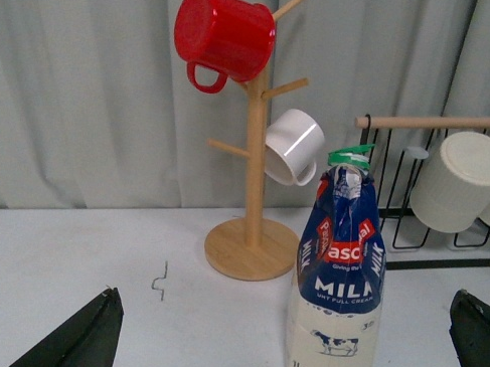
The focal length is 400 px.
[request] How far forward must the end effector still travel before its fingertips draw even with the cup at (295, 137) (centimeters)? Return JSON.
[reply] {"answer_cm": 37.3}
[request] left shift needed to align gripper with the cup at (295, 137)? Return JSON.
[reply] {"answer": false}
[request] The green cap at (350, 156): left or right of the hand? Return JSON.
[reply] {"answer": "right"}
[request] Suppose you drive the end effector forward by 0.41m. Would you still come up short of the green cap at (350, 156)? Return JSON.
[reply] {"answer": false}
